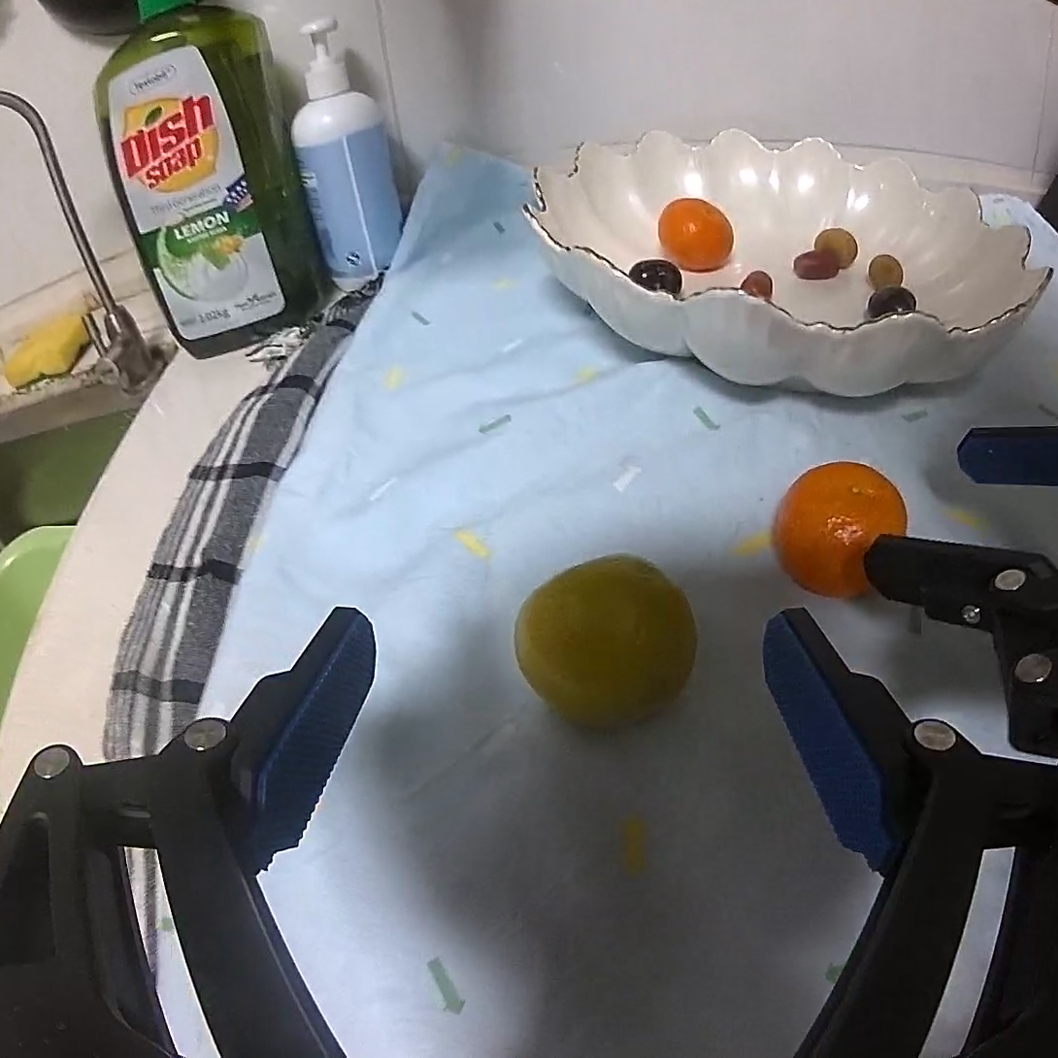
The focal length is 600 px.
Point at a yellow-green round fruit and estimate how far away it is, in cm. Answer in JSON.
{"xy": [610, 635], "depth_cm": 13.8}
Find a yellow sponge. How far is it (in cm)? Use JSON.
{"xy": [70, 337], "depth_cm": 37.2}
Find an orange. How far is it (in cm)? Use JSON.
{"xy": [830, 516], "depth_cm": 17.1}
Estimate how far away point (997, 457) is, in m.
0.155
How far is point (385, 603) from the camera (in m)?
0.191
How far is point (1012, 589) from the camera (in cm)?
9.6
